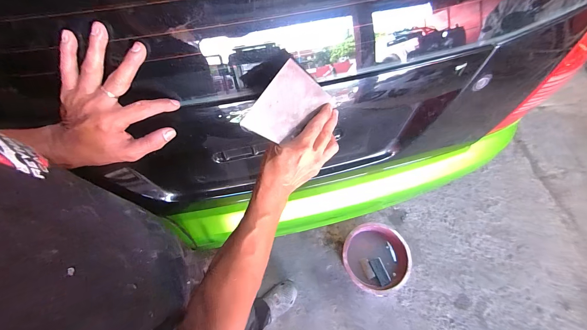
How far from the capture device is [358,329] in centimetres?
116.8

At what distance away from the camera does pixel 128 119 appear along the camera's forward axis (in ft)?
0.988

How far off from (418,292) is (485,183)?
2.555 feet

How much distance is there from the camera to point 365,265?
1.131 metres

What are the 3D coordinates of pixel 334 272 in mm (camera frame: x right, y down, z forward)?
(206, 542, 1264)

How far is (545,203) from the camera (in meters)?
1.478

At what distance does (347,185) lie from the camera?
0.702m

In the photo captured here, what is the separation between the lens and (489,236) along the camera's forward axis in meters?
1.367

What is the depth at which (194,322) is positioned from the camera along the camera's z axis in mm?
305

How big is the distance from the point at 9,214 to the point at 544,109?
2471 millimetres

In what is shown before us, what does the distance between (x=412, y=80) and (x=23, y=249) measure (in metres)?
0.482

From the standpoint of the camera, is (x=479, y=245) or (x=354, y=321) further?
(x=479, y=245)

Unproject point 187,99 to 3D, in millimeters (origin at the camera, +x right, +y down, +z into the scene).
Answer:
(-145, -89, 344)

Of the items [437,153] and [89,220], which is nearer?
[89,220]

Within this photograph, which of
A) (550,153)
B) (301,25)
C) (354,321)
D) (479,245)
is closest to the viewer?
(301,25)

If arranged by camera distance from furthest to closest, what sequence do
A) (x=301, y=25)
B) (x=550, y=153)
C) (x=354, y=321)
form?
1. (x=550, y=153)
2. (x=354, y=321)
3. (x=301, y=25)

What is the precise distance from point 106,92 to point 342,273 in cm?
125.5

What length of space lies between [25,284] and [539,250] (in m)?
1.962

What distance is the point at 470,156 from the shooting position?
0.735 m

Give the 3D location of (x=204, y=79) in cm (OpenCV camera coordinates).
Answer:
(-11.7, -11.2, 32.9)

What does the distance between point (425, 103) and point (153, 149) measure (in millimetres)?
491

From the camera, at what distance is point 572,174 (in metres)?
1.546

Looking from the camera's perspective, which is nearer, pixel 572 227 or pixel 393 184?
pixel 393 184
